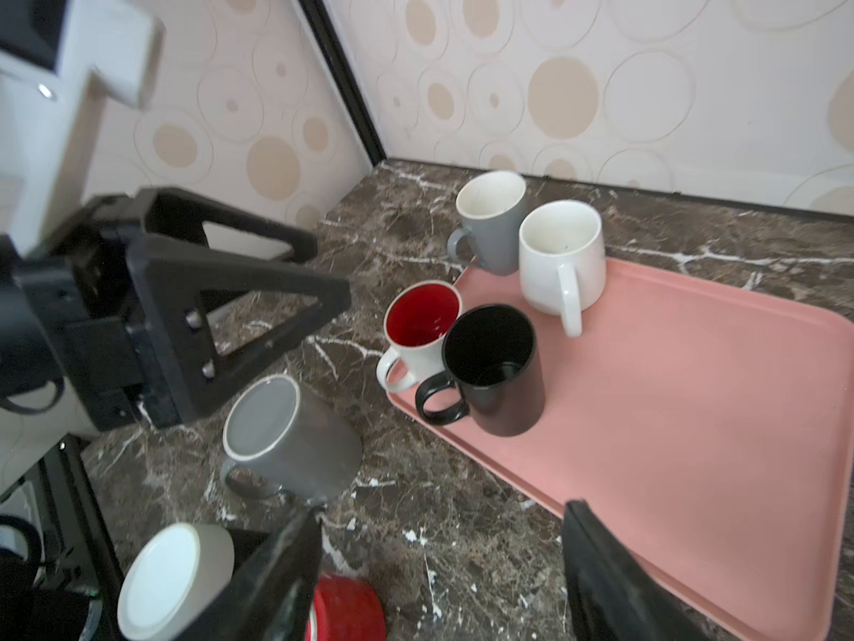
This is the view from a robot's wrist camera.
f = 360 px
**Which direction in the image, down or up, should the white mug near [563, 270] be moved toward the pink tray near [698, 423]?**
down

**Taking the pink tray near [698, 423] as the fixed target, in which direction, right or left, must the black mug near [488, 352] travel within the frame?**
right

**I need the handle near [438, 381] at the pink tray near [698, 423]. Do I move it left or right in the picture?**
right

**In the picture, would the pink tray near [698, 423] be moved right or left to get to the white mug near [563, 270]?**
left

